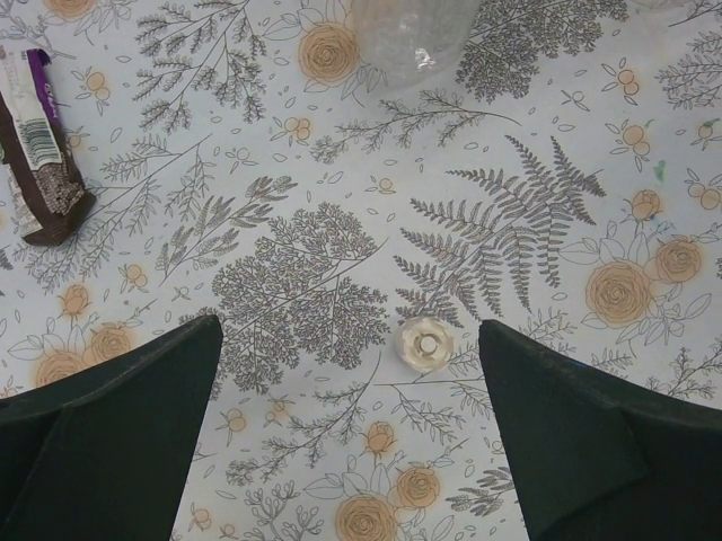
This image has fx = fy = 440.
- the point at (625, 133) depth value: 10.7 inches
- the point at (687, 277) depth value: 10.6 inches
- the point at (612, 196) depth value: 10.7 inches
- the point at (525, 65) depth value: 10.9 inches
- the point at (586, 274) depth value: 10.8 inches
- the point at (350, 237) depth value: 11.1 inches
